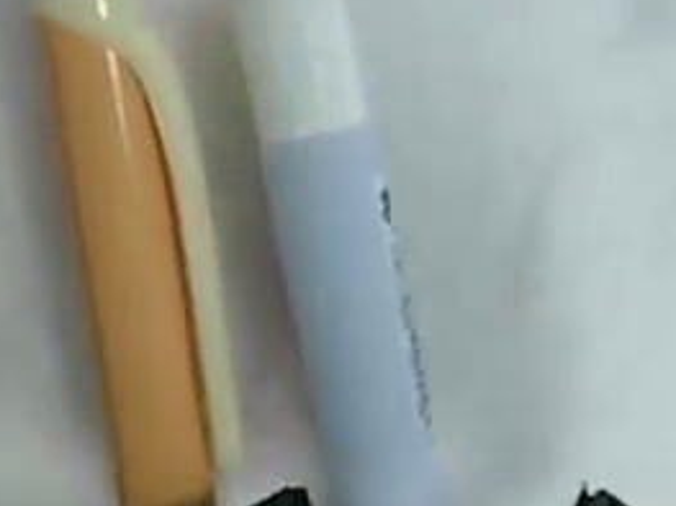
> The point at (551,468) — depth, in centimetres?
around 14.4 cm
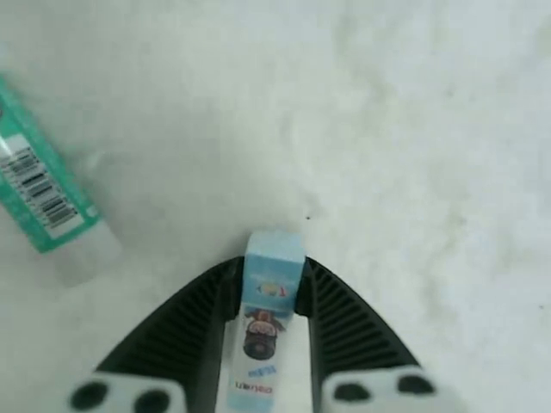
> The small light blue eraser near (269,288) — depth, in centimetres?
around 11.4 cm
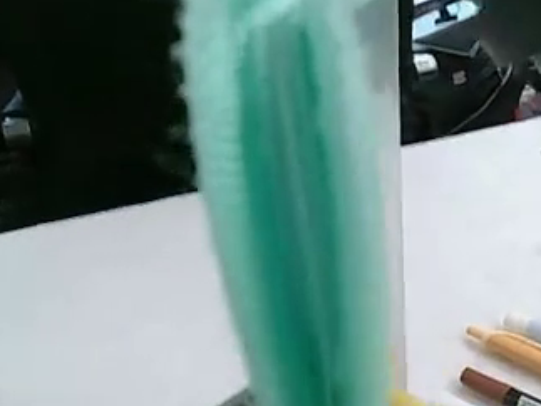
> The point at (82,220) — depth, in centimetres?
around 53.2 cm
